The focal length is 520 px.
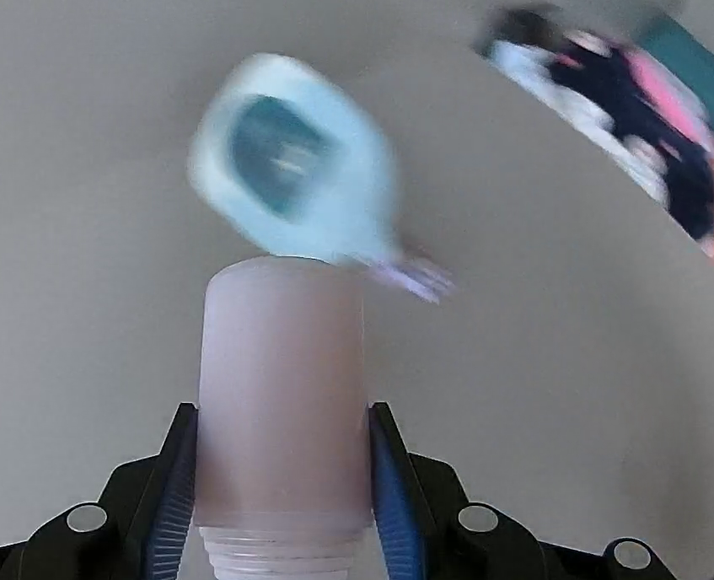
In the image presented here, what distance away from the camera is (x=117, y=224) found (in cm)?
23.3

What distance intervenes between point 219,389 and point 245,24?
0.22m

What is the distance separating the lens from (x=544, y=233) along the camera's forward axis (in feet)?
1.07

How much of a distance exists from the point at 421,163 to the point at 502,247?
74 millimetres

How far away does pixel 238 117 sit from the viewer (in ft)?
0.79

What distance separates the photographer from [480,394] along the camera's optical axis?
0.784ft

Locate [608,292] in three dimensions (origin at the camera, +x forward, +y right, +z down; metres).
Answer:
(0.313, 0.165, 0.001)

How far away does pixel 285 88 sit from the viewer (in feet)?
0.74

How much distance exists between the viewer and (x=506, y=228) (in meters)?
0.31

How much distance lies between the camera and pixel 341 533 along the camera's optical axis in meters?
0.10

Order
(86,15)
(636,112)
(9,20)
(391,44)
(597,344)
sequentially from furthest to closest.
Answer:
(636,112)
(391,44)
(597,344)
(86,15)
(9,20)

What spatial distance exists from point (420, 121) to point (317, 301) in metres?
0.27

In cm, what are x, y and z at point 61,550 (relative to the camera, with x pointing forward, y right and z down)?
(6.2, -4.4, 4.0)

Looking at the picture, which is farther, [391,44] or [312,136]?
[391,44]

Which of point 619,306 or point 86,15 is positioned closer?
point 86,15

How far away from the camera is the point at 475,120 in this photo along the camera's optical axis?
1.242 ft

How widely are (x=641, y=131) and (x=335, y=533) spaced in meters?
0.62

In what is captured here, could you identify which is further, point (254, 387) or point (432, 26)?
point (432, 26)

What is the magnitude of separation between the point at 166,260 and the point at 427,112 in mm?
226

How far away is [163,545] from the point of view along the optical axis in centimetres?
7.7

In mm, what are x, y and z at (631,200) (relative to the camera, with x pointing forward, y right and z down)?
(396, 237, -77)

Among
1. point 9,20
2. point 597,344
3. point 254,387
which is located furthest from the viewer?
point 597,344

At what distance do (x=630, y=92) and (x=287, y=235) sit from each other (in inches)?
21.50
